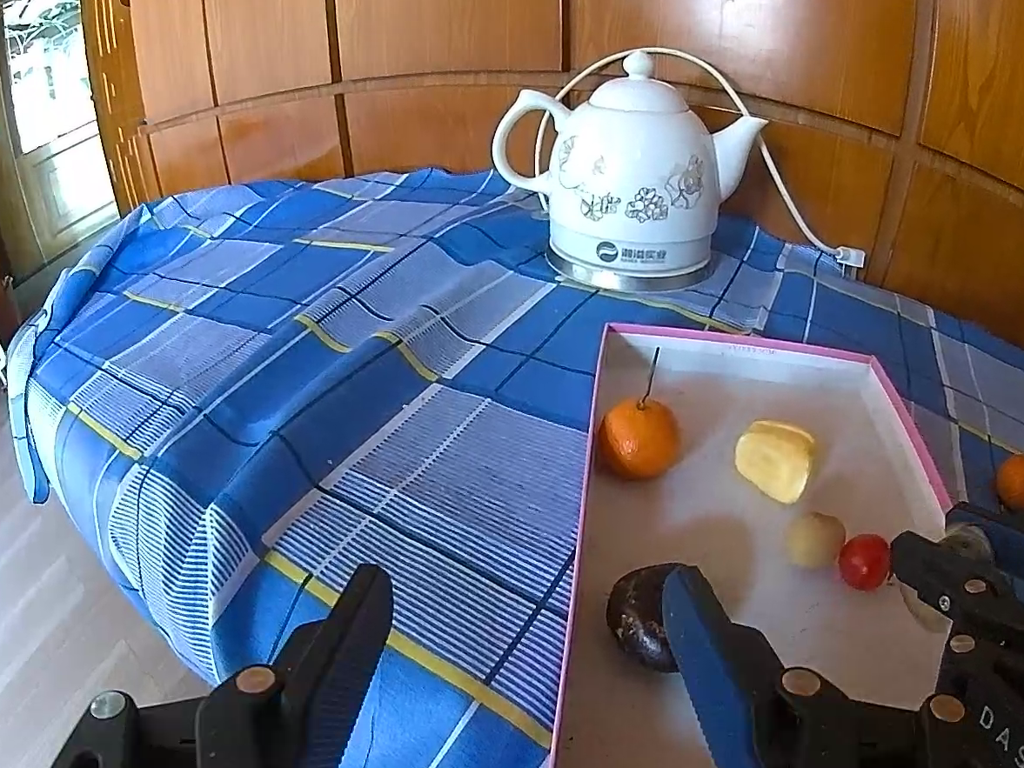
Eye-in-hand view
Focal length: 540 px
Query: the orange at (639,436), width
(in cm) Tell me briefly.
Result: Probably around 4.0 cm.
Query: how far away is the tomato at (866,557) from the dark round fruit at (633,605)
(in cm) Tell me briefly.
Result: Just about 11.2 cm.
Query: Let me know the depth of the orange at (639,436). (in cm) Tell me briefly.
Result: Close to 25.1 cm.
